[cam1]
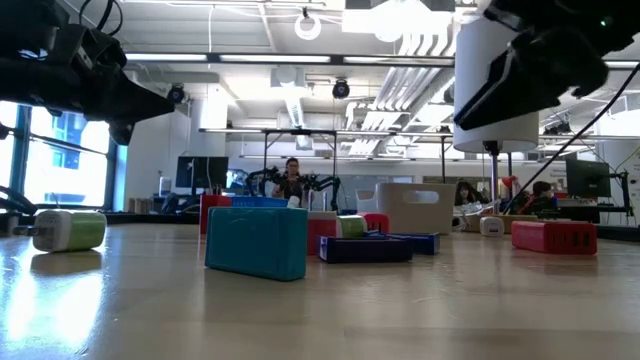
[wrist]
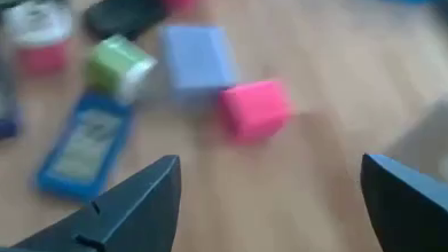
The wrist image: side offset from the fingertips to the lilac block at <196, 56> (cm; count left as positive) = 4.4
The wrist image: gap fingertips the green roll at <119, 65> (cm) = 16.0
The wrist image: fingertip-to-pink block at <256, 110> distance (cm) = 14.4
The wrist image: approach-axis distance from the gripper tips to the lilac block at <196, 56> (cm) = 16.4
